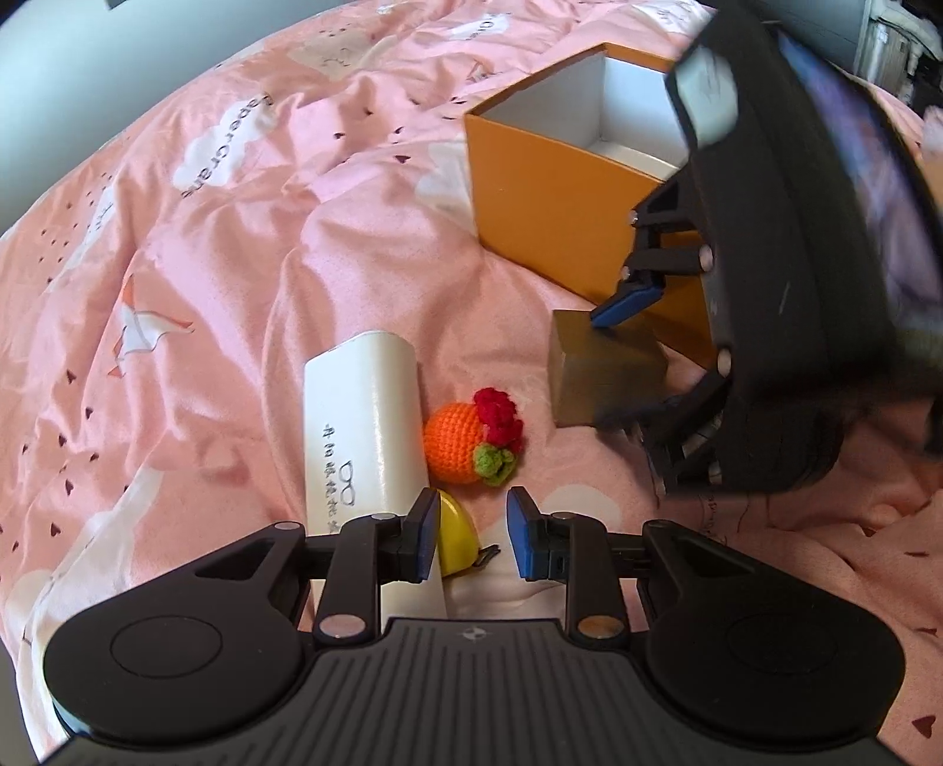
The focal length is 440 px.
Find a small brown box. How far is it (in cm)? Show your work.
Location: (604, 373)
Edges: (607, 329), (608, 422)
Apparent size = sqrt((608 - 607)**2 + (422 - 329)**2) = 93 px
Real size ~ 4.9 cm
Depth = focal length * real size / apparent size = 440 * 4.9 / 93 = 23.2 cm
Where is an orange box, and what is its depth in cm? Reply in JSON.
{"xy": [545, 203], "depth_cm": 25.3}
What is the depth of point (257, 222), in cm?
33.1
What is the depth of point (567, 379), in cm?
21.9
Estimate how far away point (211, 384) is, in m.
0.26
